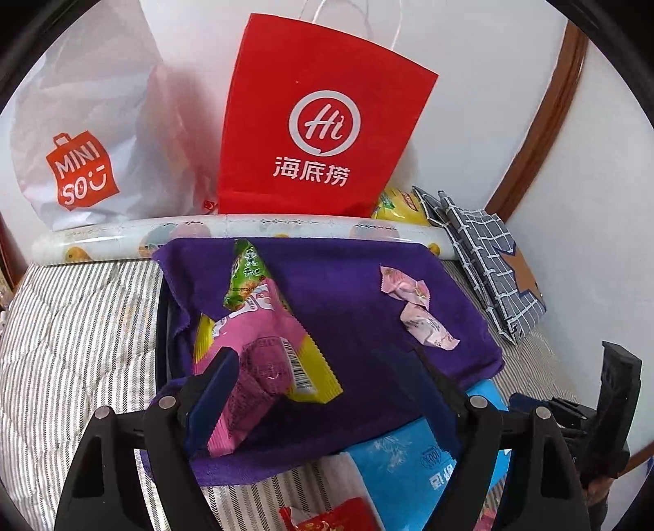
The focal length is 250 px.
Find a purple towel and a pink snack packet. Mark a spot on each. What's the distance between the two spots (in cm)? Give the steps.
Purple towel: at (330, 281), depth ≈ 28.1 cm
Pink snack packet: at (398, 284), depth ≈ 27.8 cm
Offset in the image plane ≈ 7.8 cm
Depth offset = 28.1 - 27.8 = 0.3 cm
Distance = sqrt(offset in the image plane^2 + depth offset^2) = sqrt(7.8^2 + 0.3^2) = 7.8 cm
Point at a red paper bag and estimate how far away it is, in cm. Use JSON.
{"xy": [323, 111], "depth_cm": 23.2}
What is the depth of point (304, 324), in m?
0.233
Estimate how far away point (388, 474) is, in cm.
10.7
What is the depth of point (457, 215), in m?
0.368
